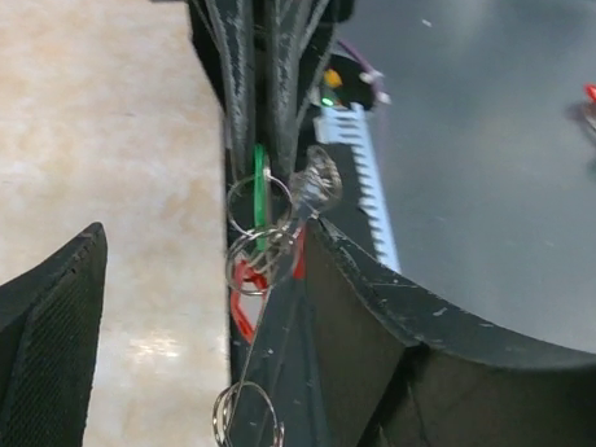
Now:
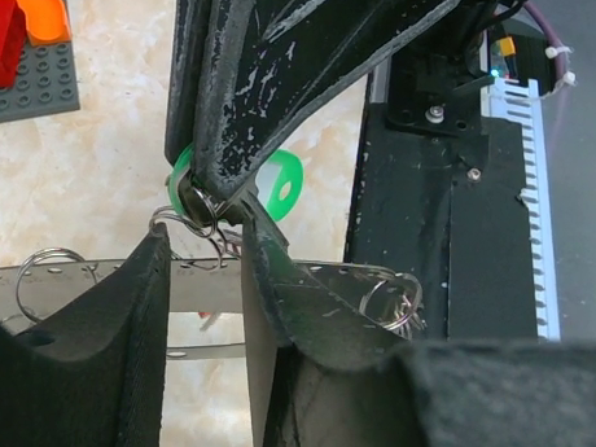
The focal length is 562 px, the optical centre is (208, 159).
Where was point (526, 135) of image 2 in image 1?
[359, 152]
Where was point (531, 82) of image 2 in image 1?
[355, 105]
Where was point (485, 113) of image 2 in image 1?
[321, 140]
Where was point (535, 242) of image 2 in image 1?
[379, 242]
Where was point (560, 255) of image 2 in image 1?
[399, 248]
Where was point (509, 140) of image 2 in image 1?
[345, 160]
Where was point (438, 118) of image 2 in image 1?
[286, 150]
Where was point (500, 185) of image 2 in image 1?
[342, 199]
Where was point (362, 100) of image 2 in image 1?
[219, 147]
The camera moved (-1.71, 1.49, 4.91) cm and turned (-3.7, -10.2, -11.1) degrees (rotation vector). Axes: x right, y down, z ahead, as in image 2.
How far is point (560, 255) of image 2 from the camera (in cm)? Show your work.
Match in image 1: (399, 248)
Lens distortion: small
Without the rotation = (399, 248) rotated by (3.7, 10.2, 11.1) degrees = (496, 264)
Parallax in x = 496 - 560 = -64 px
Pixels from centre = 496 - 208 = 288 px
Depth = (focal length · move right - pixels from centre · move ahead) / parallax = (562 · (-1.71) - 288 · 4.91) / (-64) = (-961.02 - 1414.08) / (-64) = -2375.1 / (-64) = 37.1 cm
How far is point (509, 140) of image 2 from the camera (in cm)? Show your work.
Match in image 1: (345, 160)
Lens distortion: small
Without the rotation = (345, 160) rotated by (3.7, 10.2, 11.1) degrees = (457, 161)
Parallax in x = 457 - 509 = -52 px
Pixels from centre = 457 - 208 = 249 px
Depth = (focal length · move right - pixels from centre · move ahead) / parallax = (562 · (-1.71) - 249 · 4.91) / (-52) = (-961.02 - 1222.59) / (-52) = -2183.61 / (-52) = 42.0 cm
